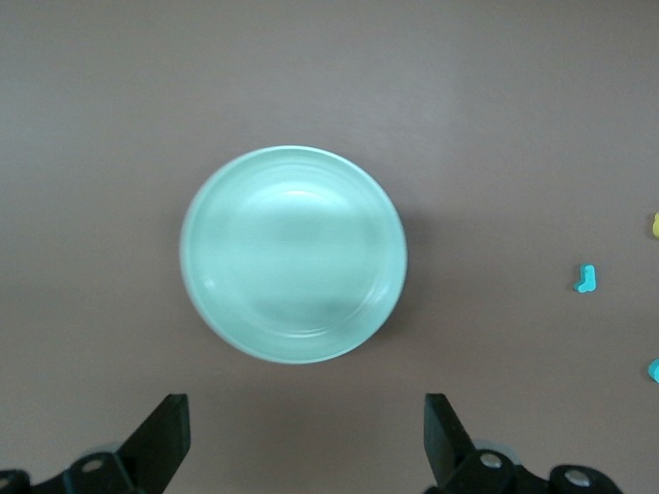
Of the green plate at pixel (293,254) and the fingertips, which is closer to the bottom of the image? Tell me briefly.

The fingertips are nearer the bottom of the image than the green plate at pixel (293,254).

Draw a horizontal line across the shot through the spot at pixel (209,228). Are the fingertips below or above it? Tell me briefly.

The fingertips appear below the spot at pixel (209,228) in the shot.

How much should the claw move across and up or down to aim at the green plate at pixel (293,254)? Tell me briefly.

Just 1.0 inches left and 1.6 inches up.

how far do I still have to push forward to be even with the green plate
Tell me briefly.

8.3 inches forward.

